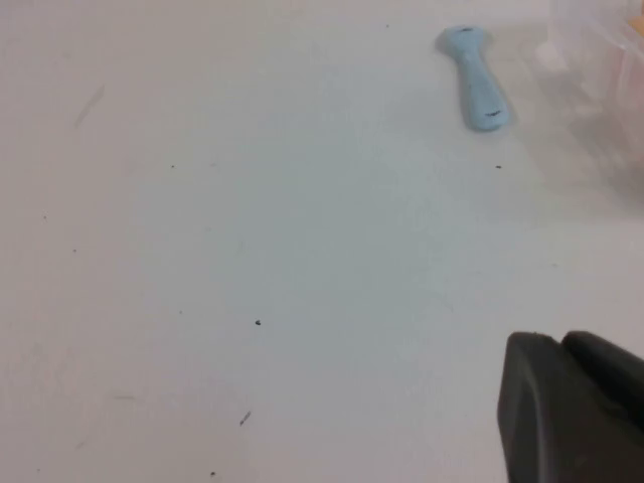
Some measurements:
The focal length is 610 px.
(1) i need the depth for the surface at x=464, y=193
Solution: 0.356 m
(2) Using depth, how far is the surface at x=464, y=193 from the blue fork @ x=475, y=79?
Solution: 0.123 m
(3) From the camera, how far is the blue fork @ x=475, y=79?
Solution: 0.437 m
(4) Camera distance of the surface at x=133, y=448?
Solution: 0.262 m
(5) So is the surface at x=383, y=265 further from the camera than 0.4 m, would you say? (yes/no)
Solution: No
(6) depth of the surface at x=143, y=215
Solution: 0.384 m
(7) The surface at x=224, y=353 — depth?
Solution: 0.293 m
